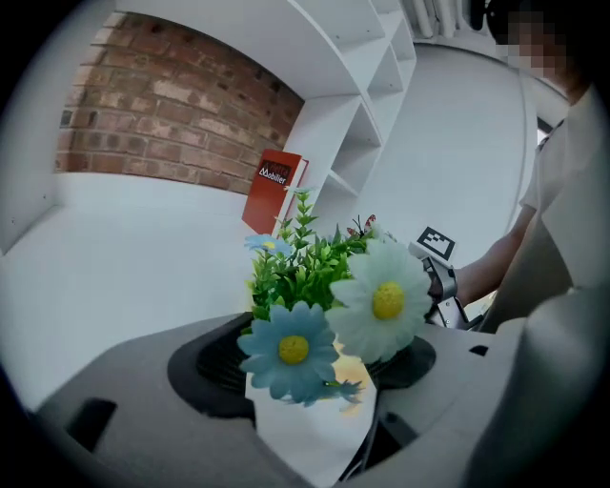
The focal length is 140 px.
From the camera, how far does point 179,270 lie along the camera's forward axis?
0.613 feet

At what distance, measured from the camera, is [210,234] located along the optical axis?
1.017ft

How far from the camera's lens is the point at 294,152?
17.40 inches

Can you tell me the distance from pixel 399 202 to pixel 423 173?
15.4cm

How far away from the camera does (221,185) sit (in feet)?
1.54

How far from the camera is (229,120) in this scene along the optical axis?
1.175ft

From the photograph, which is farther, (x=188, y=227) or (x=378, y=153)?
(x=378, y=153)

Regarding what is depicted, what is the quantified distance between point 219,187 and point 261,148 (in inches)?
8.76

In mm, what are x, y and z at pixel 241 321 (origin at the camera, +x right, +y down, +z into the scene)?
(-49, 60, 96)

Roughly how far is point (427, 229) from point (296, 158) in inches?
12.83

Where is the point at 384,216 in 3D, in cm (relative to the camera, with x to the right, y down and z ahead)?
(32.2, -10.6, 54.1)

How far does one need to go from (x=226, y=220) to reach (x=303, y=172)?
27.7cm

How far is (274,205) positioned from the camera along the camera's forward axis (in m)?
0.39

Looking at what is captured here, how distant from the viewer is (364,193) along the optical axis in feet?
1.91

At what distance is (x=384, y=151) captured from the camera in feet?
1.71

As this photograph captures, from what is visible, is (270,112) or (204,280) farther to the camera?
(270,112)

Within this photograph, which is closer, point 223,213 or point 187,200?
point 187,200
